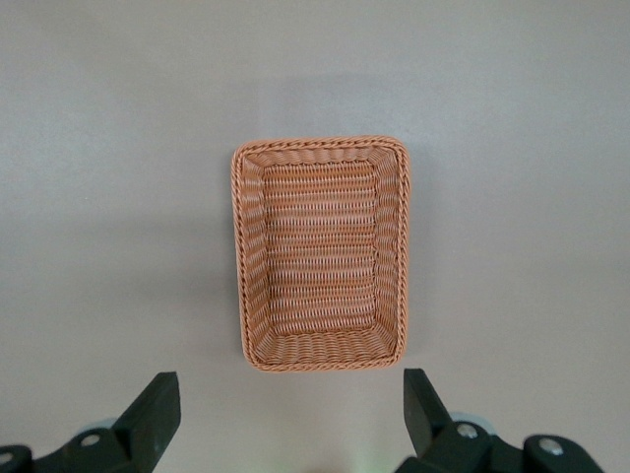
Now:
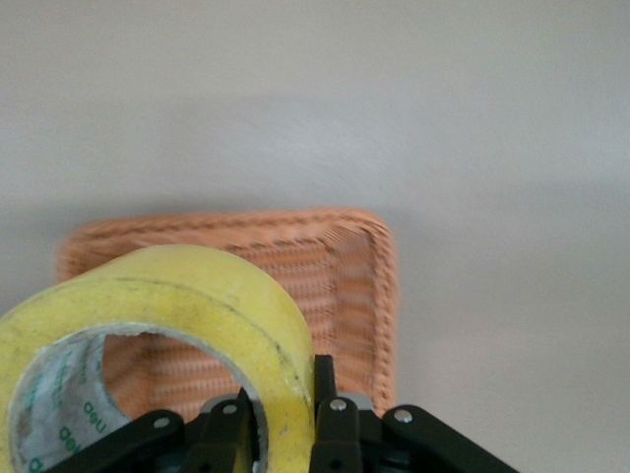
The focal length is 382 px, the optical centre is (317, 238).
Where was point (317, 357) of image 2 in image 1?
on the gripper
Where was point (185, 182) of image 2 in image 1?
[292, 126]
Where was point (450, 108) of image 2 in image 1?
[454, 80]
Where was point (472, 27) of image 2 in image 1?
[469, 27]
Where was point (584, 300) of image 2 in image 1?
[551, 210]
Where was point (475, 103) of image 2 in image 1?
[471, 76]
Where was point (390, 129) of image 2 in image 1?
[414, 94]
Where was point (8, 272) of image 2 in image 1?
[200, 175]
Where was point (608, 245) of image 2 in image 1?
[570, 172]
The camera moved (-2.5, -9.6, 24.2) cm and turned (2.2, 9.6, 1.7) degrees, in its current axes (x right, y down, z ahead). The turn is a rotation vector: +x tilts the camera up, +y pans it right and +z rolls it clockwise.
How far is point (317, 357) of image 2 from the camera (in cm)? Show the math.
Match in image 1: it moves with the camera, so can't triangulate
Depth ≈ 15.6 cm
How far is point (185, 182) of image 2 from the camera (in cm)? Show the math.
Match in image 1: (292, 126)
Lens distortion: small
Corrected for the turn = (292, 126) rotated by (-2.2, -9.6, -1.7) degrees = (224, 141)
Parallax in y = 141 - 182 = -41 px
Pixels from centre = 141 - 238 = -97 px
Depth = (focal length · move down - pixels from centre · move ahead) / parallax = (382 · (-9.6) - (-97) · 24.2) / (-41) = (-3667.2 - (-2347.4)) / (-41) = -1319.8 / (-41) = 32.2 cm
